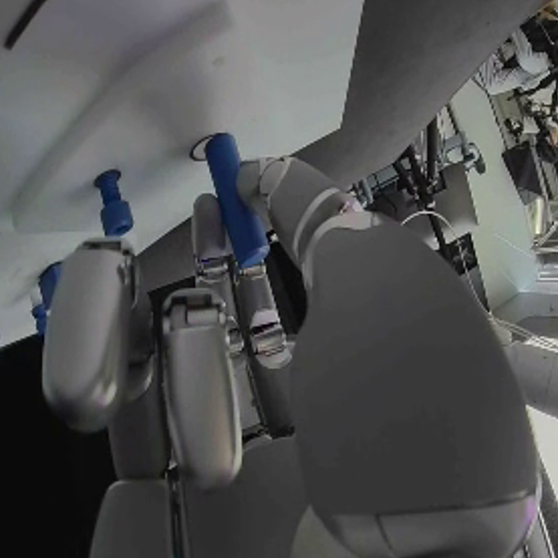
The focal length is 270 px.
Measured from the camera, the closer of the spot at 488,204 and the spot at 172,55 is the spot at 172,55.
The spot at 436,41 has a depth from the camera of 13.5 centimetres.
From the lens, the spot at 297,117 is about 16.0 centimetres away.
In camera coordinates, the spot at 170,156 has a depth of 11.8 centimetres.
